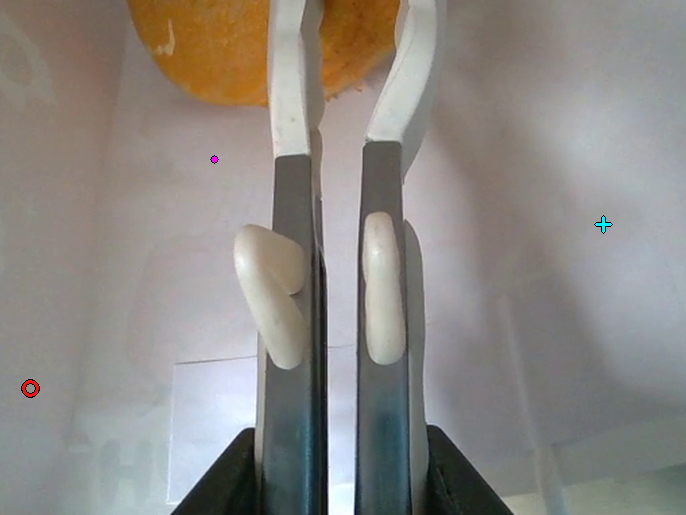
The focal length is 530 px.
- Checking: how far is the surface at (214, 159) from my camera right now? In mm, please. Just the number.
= 238
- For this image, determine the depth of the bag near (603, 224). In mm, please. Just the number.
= 192
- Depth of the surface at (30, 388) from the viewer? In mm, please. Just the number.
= 222
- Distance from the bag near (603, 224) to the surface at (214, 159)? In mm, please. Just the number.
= 161
